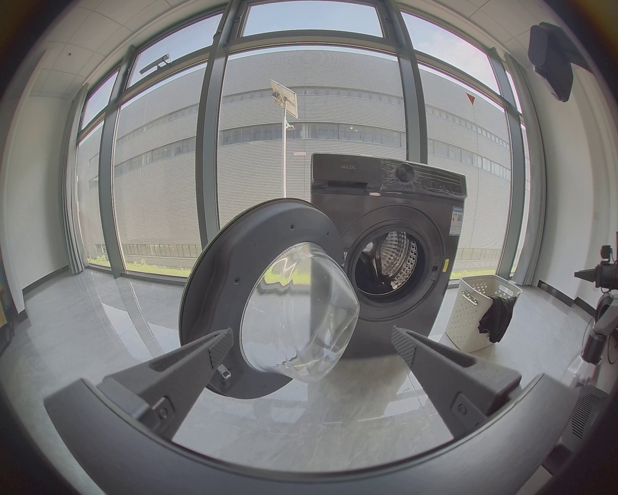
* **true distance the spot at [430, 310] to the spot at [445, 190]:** 49.9 cm
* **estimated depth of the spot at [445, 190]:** 46.3 cm
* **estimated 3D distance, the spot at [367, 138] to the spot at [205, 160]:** 112.5 cm
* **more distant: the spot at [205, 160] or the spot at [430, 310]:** The spot at [205, 160]
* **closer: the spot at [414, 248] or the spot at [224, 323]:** The spot at [224, 323]
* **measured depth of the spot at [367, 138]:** 99.9 cm
